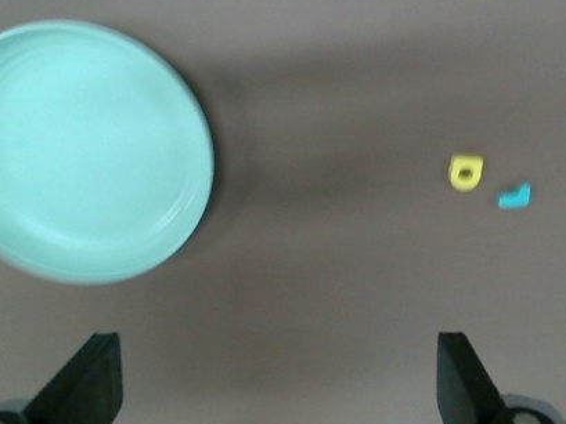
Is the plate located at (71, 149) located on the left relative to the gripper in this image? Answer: yes
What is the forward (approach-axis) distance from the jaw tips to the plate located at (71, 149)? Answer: 240 millimetres
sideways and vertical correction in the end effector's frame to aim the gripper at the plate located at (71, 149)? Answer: left 172 millimetres and up 35 millimetres
